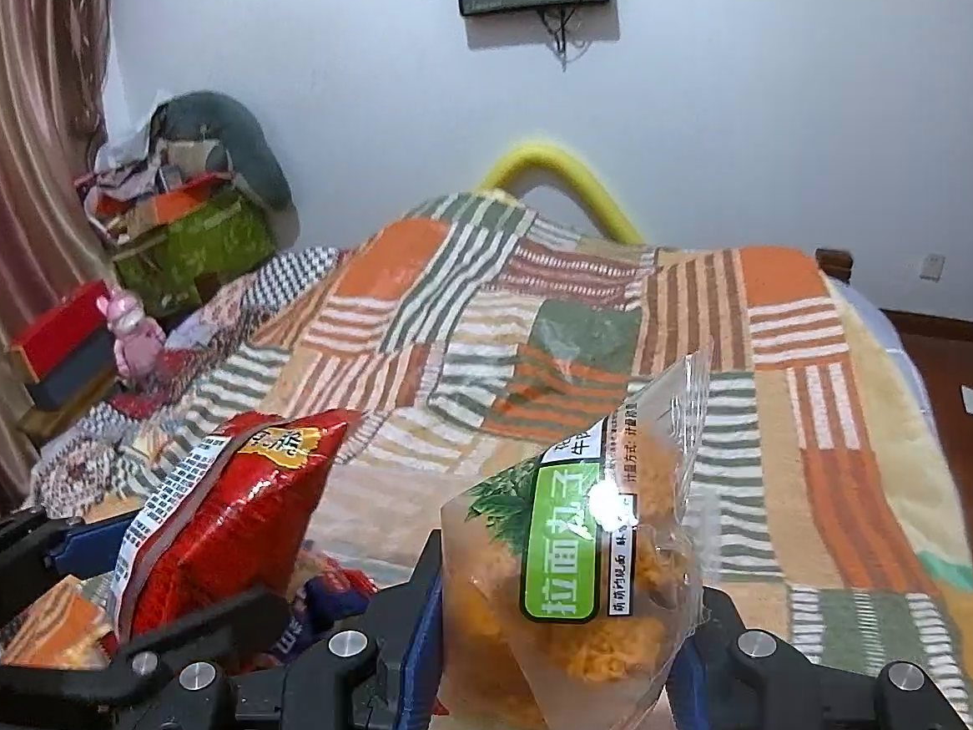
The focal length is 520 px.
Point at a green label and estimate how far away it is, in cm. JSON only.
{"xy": [559, 590], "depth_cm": 8.5}
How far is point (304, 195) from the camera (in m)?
1.483
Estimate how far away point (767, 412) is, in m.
0.418
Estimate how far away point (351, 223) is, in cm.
153.7
